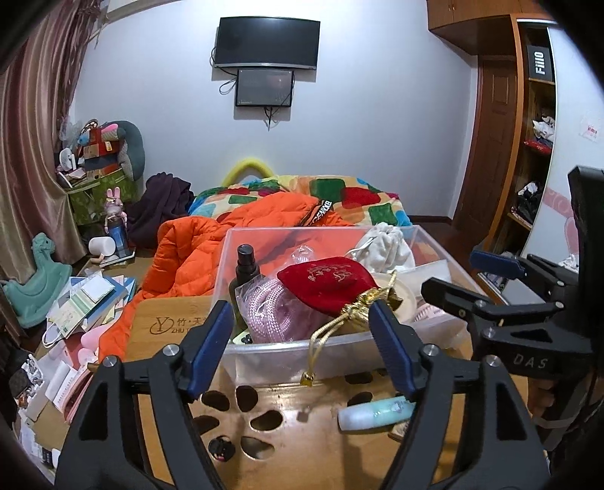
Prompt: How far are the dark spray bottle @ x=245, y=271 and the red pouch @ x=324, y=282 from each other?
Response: 2.6 in

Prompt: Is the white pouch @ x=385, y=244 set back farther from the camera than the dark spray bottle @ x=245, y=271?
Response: Yes

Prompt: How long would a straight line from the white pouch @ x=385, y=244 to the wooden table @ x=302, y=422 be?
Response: 7.7 in

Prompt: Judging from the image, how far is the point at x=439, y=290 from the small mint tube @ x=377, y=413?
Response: 4.3 in

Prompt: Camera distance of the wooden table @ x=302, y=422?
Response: 5.8 in

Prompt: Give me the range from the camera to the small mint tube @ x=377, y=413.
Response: 5.5 in

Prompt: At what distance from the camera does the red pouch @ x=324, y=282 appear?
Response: 7.0 in

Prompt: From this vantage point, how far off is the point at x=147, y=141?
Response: 52.5 in

